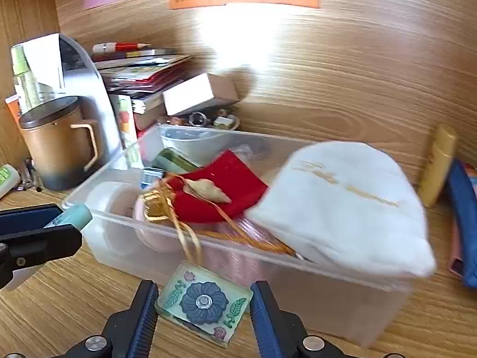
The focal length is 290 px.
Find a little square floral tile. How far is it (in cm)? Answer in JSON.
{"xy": [197, 299], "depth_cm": 11.3}
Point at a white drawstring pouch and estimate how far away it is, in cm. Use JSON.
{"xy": [340, 203], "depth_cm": 14.9}
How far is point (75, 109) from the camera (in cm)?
32.5
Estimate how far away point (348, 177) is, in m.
0.156
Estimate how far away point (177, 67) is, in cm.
34.8
